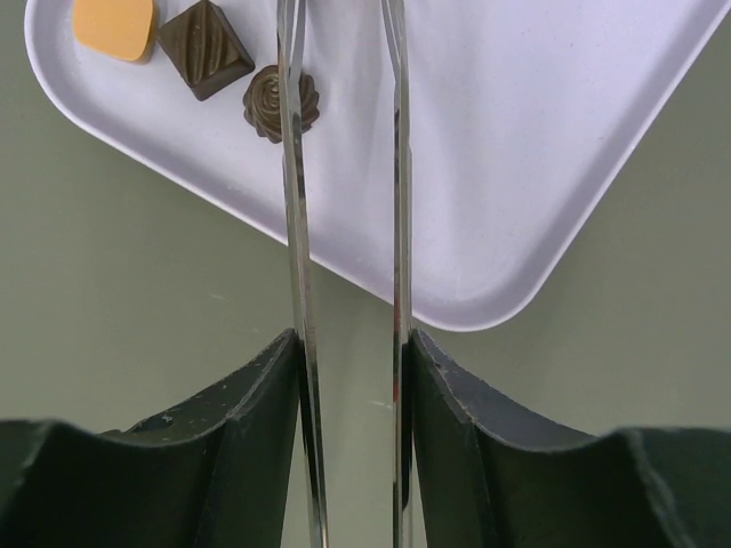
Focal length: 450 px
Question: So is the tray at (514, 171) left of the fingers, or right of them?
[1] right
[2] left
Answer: [1] right

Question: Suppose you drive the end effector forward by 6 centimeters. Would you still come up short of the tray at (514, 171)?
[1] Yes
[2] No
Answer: [1] Yes

